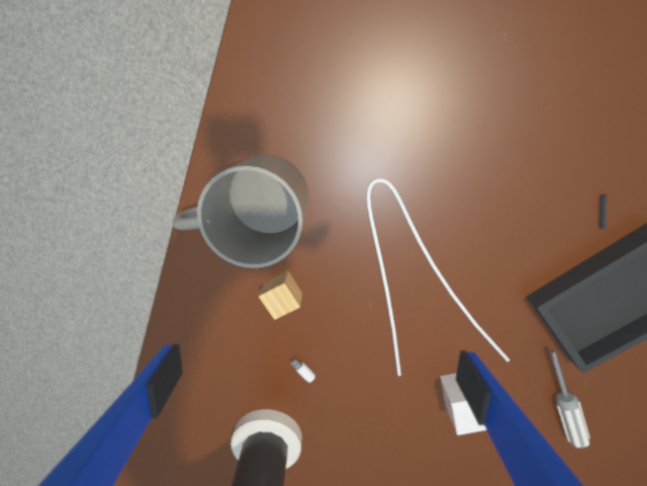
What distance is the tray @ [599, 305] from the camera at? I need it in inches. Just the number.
15.4
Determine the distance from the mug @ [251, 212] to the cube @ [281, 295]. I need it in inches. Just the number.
3.6
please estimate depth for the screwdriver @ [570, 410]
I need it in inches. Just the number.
16.5
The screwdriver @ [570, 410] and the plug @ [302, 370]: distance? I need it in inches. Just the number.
12.7
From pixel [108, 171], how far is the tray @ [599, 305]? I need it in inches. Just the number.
45.1
